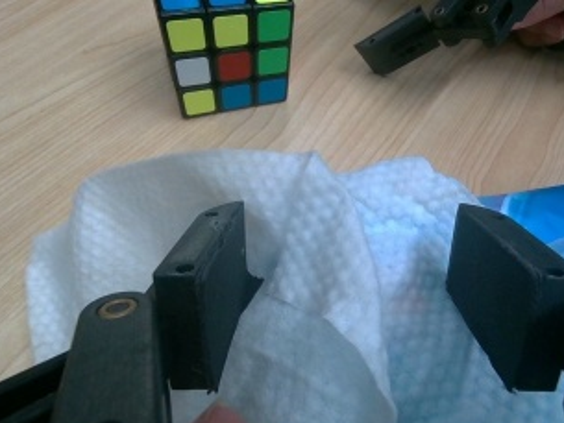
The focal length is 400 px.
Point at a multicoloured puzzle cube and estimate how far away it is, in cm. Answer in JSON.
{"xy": [226, 36], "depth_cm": 17.0}
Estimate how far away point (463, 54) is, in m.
0.25
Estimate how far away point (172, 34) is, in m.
0.16
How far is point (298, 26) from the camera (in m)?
0.25
